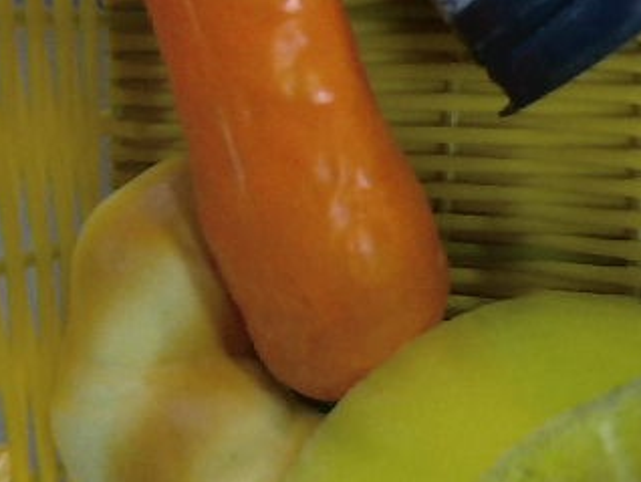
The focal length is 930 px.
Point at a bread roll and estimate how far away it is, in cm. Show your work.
Pixel: (160, 432)
Edge pixels: (70, 477), (263, 372)
Apparent size = √((263 − 70)² + (477 − 372)²) = 220 px
True size ≈ 4.1 cm
Depth = focal length × true size ÷ apparent size = 930 × 4.1 ÷ 220 = 17.3 cm
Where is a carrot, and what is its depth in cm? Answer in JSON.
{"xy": [279, 109], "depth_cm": 14.0}
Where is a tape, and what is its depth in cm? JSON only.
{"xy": [513, 470], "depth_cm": 11.0}
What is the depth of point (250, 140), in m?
0.142
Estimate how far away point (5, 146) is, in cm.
16.9
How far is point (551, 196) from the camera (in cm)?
17.5
